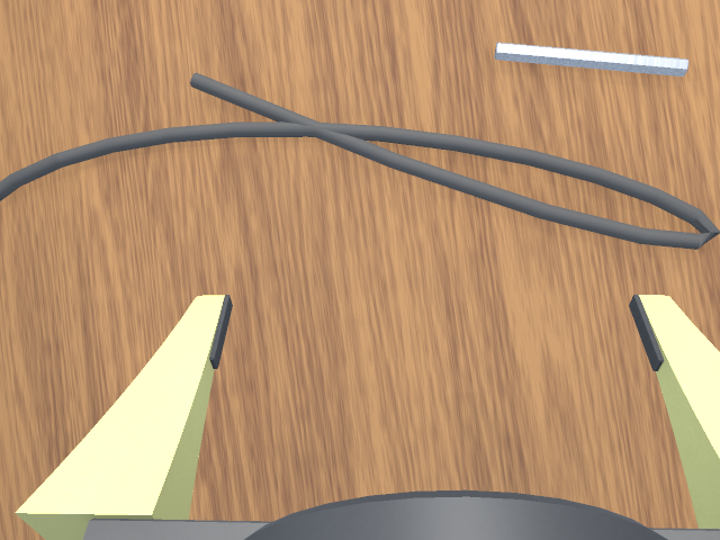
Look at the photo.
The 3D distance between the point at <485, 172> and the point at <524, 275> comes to 37 mm.
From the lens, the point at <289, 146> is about 206 mm away.
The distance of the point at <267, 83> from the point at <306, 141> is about 25 mm.
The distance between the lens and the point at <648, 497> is 189 mm.
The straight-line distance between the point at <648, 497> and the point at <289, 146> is 165 mm.
